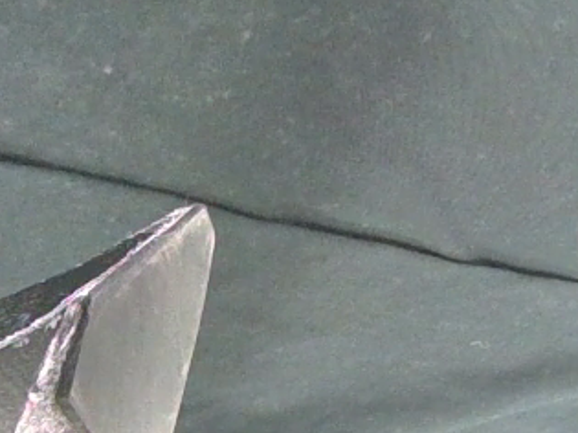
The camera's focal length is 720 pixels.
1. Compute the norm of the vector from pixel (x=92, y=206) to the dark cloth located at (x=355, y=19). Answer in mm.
About 106 mm apart.
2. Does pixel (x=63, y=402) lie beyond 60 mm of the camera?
Yep.
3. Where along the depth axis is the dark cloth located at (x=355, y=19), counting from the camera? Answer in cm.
24.0 cm, roughly.
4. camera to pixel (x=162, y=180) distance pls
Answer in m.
Somewhere near 0.248 m.
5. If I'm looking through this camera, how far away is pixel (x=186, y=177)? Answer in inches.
9.9 in.
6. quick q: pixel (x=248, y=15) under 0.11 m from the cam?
Nope.
